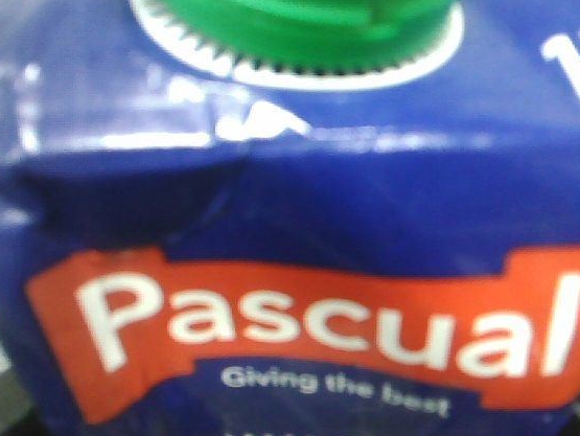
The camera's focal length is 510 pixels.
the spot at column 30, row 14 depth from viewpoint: 55 mm
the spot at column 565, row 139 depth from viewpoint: 44 mm
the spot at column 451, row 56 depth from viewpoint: 50 mm
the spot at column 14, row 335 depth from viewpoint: 60 mm
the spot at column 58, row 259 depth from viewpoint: 52 mm
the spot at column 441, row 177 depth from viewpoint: 45 mm
